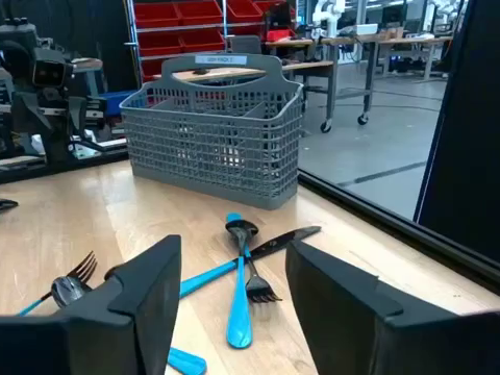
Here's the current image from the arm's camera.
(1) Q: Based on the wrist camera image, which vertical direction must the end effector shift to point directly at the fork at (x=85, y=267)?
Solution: Down
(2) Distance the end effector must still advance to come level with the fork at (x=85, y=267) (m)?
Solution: 0.234m
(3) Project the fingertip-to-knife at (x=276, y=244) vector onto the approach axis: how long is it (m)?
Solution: 0.255m
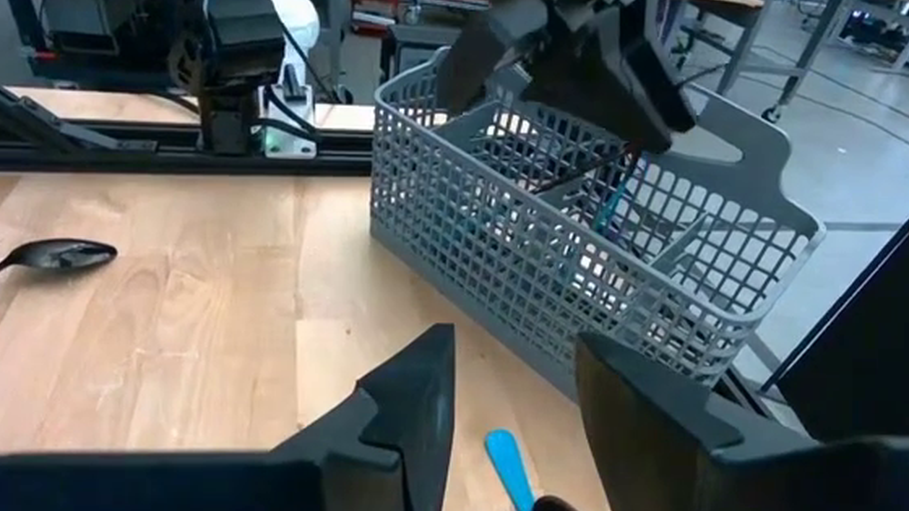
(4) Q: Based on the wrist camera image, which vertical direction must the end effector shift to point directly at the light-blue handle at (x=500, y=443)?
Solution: Down
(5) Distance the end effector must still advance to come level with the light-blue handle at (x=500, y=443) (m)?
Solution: 0.176m
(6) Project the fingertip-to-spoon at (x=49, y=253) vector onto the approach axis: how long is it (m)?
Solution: 0.258m
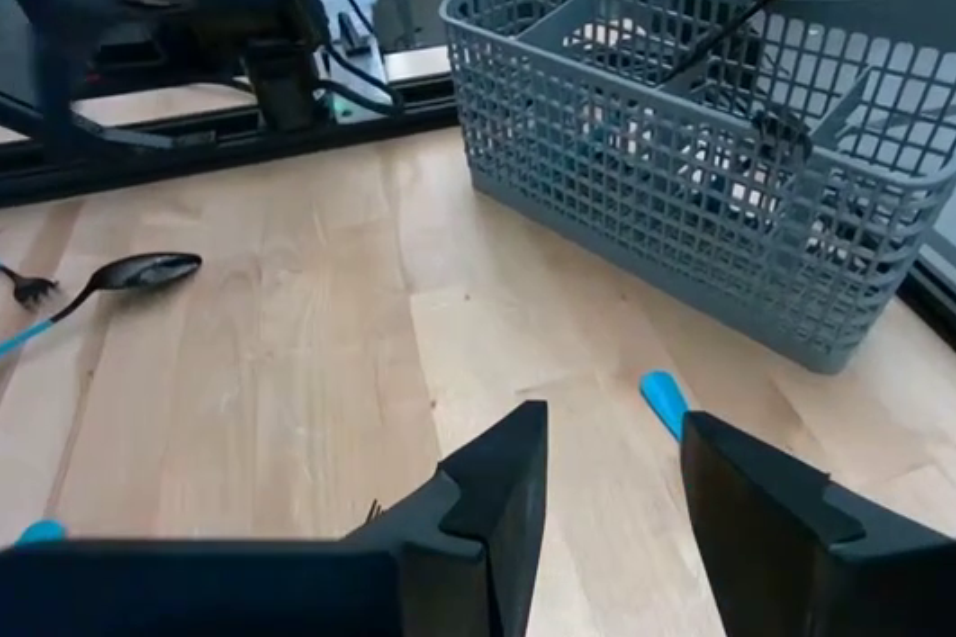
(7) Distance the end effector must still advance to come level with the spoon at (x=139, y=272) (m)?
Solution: 0.274m
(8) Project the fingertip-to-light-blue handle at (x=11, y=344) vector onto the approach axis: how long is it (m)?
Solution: 0.227m
